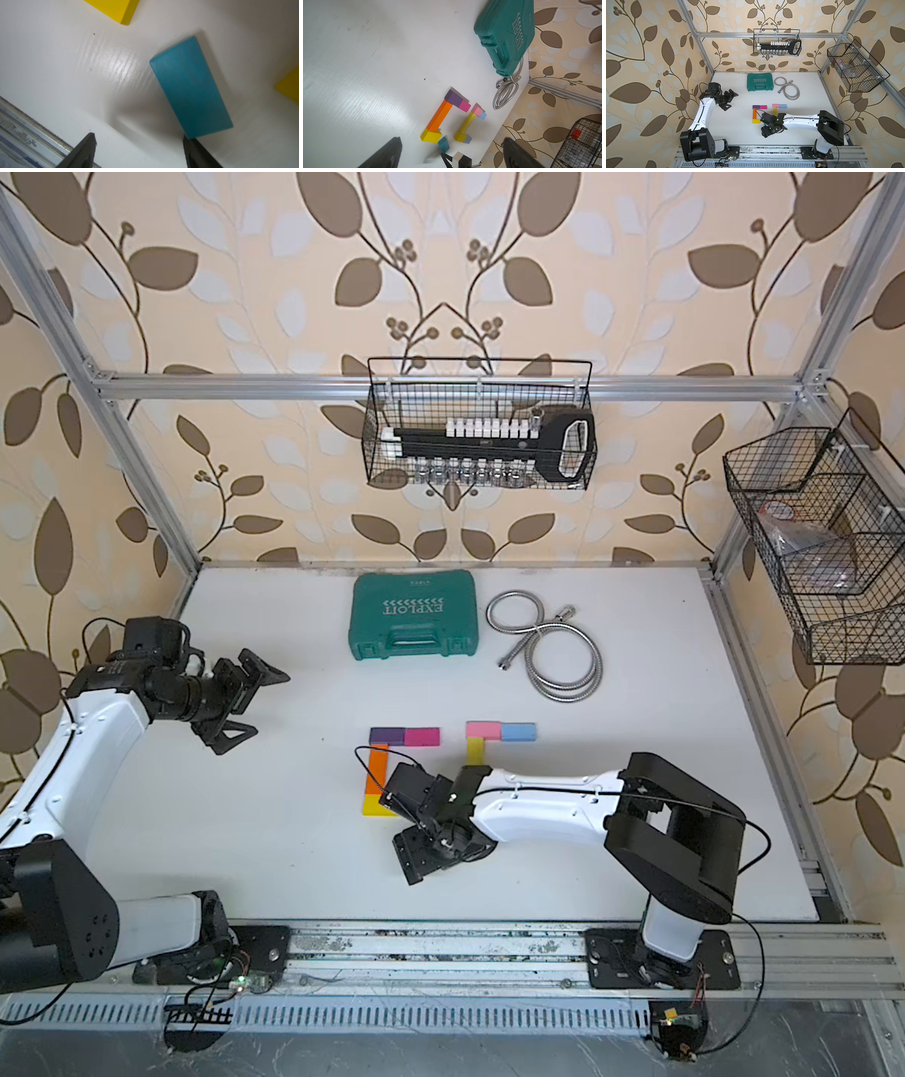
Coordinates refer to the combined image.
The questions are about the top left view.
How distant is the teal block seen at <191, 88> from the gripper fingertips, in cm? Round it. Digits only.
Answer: 6
